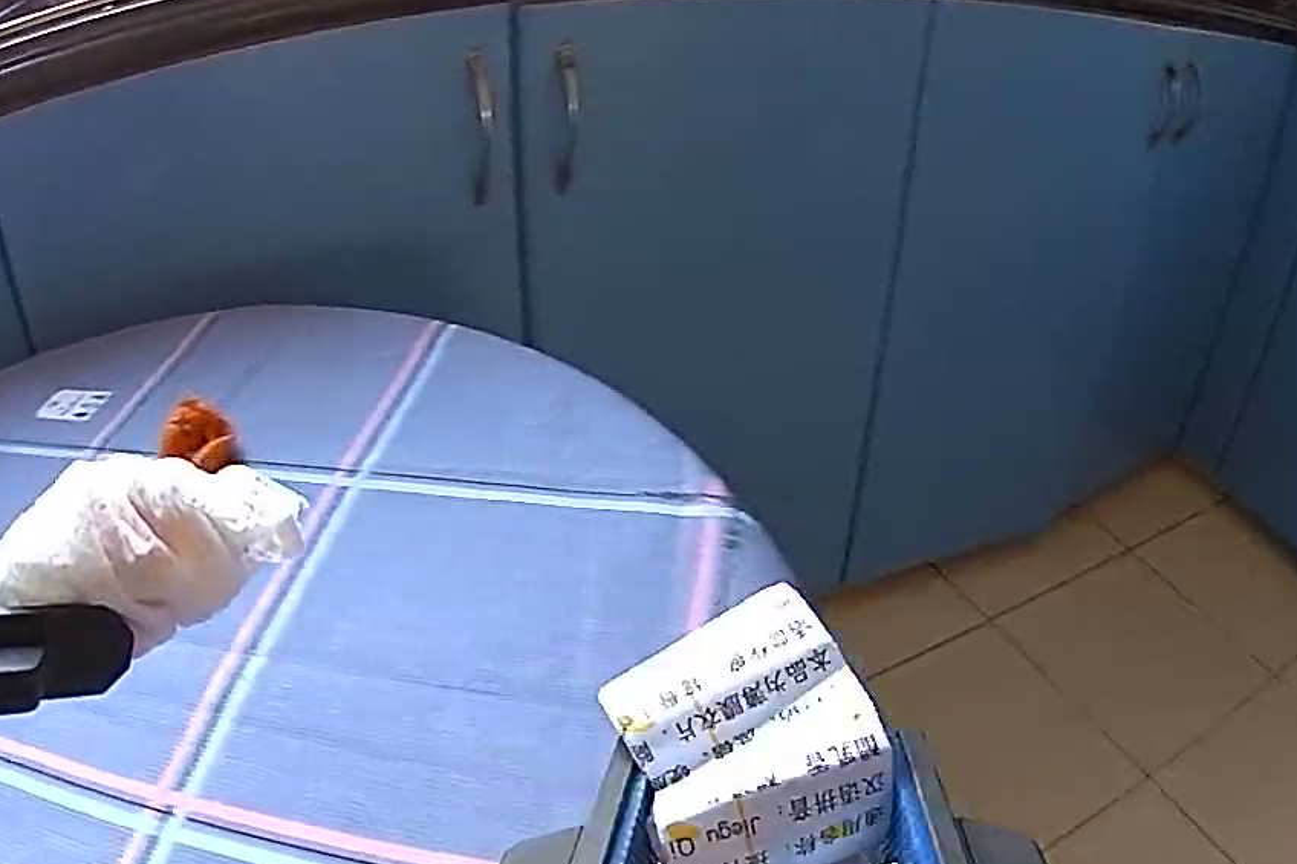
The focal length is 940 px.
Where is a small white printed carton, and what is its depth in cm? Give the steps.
Pixel: (705, 691)
Opposite edges: (626, 743), (822, 624)
Apparent size = sqrt((822 - 626)^2 + (743 - 624)^2) = 229 px
Physical size: about 2.9 cm
Distance from the camera = focal length * physical size / apparent size = 940 * 2.9 / 229 = 11.9 cm
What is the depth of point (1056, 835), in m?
0.942
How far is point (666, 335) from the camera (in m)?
0.788
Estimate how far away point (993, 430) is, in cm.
112.0
